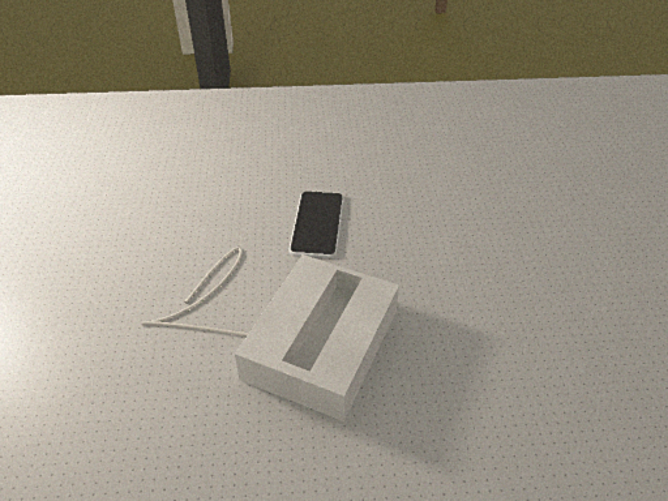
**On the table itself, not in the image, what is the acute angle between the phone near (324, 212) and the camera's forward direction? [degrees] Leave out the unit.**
5

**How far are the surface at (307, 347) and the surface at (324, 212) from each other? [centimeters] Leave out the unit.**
28.1

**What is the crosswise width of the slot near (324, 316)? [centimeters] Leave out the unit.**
3.7

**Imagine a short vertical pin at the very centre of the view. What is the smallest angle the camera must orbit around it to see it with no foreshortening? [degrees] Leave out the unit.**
44

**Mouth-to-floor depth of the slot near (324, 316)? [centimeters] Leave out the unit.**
3.4

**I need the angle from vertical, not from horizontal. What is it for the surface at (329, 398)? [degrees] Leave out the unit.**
1

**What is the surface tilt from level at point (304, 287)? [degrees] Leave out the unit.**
0

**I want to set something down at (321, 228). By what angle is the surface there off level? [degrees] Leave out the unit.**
0

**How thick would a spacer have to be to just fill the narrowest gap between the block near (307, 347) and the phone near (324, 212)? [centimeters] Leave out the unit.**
4.8

